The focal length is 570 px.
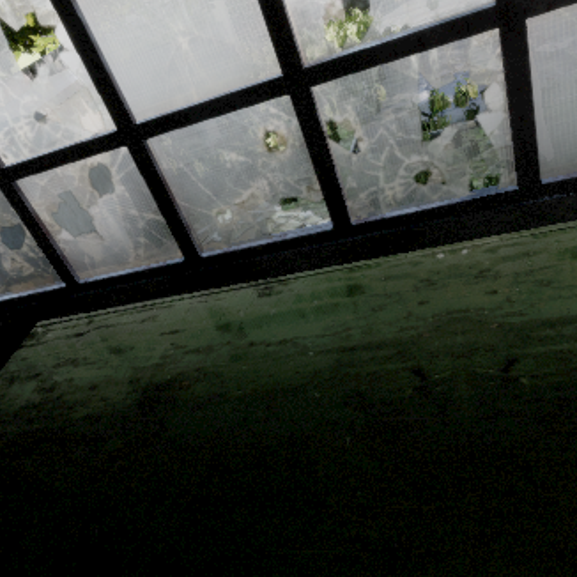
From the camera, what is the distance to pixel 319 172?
415 cm

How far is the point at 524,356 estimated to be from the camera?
2.38 meters

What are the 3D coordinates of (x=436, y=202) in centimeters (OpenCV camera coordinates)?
(107, -62, 420)

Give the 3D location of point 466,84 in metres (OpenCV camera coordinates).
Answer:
(4.19, -4.80, 13.82)

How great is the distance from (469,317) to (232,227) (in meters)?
7.05

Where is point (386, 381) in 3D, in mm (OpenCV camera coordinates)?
(433, 416, 2518)

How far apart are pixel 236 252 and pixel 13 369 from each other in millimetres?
1917

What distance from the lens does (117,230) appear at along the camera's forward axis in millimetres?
12244

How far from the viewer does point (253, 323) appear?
322 cm

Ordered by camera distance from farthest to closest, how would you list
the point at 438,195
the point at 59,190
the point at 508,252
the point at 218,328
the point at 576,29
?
1. the point at 576,29
2. the point at 59,190
3. the point at 438,195
4. the point at 218,328
5. the point at 508,252

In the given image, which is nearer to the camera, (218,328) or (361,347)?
(361,347)

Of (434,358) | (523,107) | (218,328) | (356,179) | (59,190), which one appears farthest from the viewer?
(356,179)

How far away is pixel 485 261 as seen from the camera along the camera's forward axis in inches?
117

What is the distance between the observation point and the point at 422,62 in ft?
53.4

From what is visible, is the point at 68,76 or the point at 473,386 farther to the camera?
the point at 68,76

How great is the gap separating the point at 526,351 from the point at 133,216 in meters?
11.6

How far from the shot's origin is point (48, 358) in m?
3.68

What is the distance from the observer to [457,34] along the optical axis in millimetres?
3477

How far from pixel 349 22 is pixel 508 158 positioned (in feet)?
52.2

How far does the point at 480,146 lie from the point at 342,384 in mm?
9580

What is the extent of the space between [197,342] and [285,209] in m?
8.62

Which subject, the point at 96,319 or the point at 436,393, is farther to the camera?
the point at 96,319

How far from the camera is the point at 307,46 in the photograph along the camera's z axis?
73.7 ft
